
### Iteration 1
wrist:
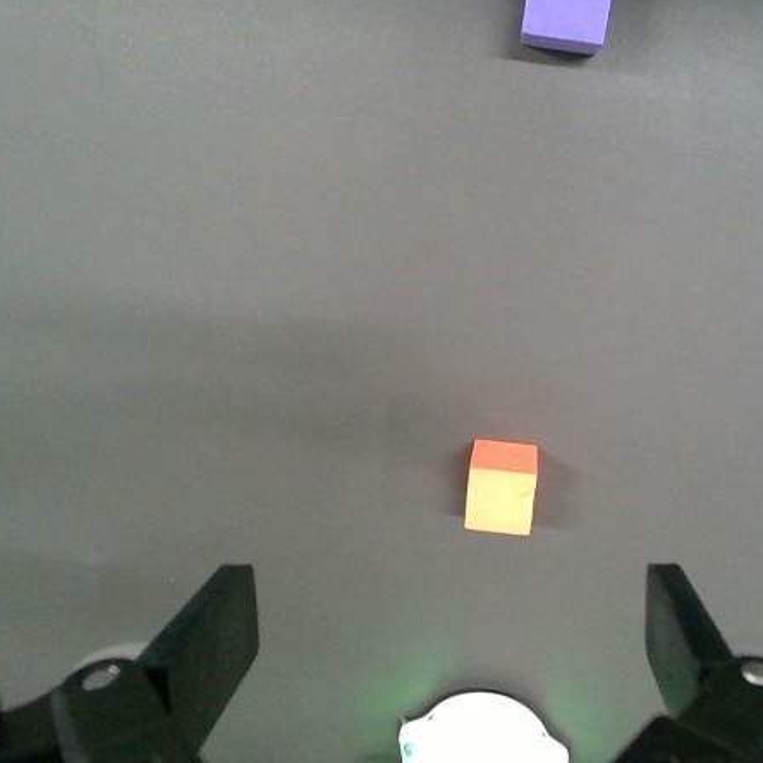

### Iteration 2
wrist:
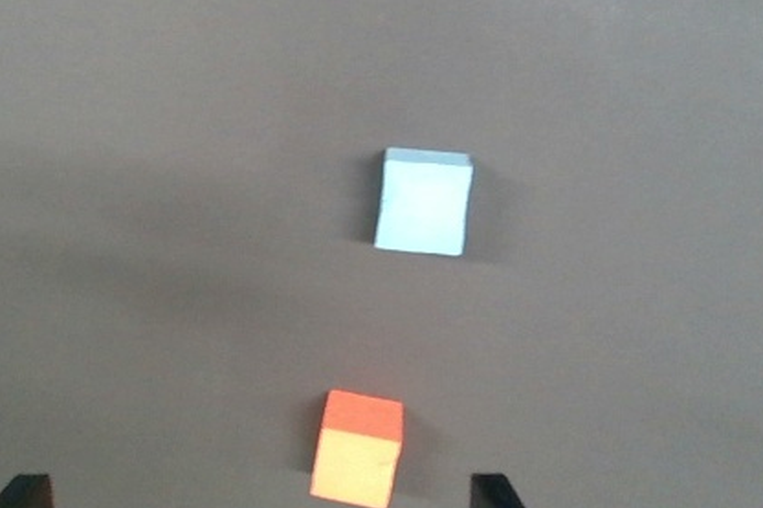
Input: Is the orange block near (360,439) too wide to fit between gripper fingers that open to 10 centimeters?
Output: no
